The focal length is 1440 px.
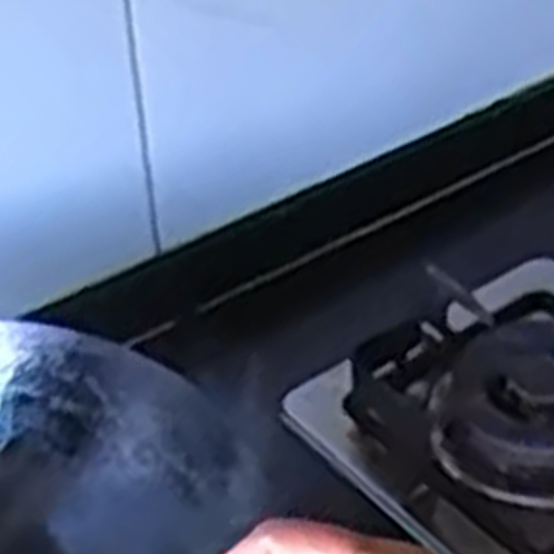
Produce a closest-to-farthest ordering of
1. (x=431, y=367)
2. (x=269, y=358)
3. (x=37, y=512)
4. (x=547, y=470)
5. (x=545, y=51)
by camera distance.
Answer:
(x=37, y=512) → (x=547, y=470) → (x=431, y=367) → (x=545, y=51) → (x=269, y=358)

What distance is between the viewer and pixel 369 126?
1.114 metres

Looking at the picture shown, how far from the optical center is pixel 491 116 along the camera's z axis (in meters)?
1.147

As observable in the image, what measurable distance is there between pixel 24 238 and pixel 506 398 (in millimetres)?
310

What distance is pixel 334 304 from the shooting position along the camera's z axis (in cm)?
130.1

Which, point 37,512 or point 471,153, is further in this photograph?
point 471,153

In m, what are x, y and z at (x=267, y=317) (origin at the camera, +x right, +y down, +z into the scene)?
(-0.008, 0.036, 1.309)

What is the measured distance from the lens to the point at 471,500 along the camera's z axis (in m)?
0.840

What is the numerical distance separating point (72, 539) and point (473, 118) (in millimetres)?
552

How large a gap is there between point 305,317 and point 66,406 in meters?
0.565

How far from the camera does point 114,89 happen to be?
901 millimetres

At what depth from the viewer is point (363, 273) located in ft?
4.369

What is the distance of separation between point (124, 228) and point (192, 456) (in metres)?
0.278

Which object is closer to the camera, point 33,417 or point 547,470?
point 33,417

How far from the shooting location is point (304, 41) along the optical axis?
3.530ft

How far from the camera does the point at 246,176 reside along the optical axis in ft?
3.450

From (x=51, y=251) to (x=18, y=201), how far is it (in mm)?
44

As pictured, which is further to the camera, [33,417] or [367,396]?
[367,396]

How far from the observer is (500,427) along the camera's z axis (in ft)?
2.801

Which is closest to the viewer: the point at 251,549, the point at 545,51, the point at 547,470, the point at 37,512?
the point at 251,549

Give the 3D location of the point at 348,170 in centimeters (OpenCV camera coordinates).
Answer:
(5.5, -8.2, 111.2)

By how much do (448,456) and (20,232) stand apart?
0.293 m

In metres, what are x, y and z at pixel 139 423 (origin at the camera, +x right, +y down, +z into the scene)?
(-0.066, 0.071, 0.726)
